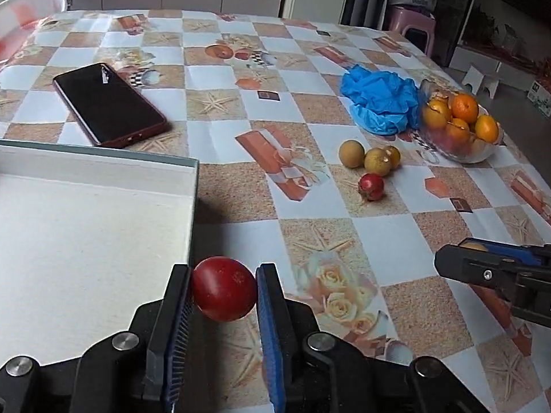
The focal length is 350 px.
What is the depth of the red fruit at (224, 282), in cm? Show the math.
Real span ≈ 2.2 cm
Edges: (224, 256), (224, 322)
Apparent span = 322 - 256 = 66 px
Distance from the camera = focal length × real span / apparent span = 350 × 2.2 / 66 = 11.7 cm
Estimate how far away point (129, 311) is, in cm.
19.5
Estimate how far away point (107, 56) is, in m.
0.445
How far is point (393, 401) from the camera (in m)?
0.061
